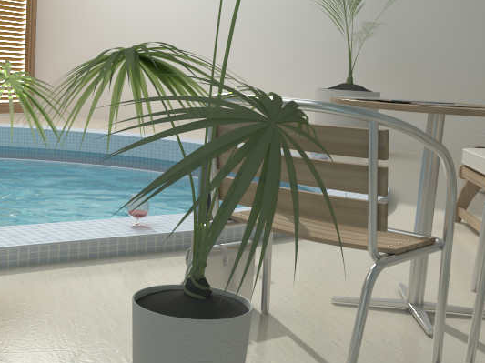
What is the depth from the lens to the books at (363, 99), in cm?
272.6
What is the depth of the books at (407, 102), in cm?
266.8
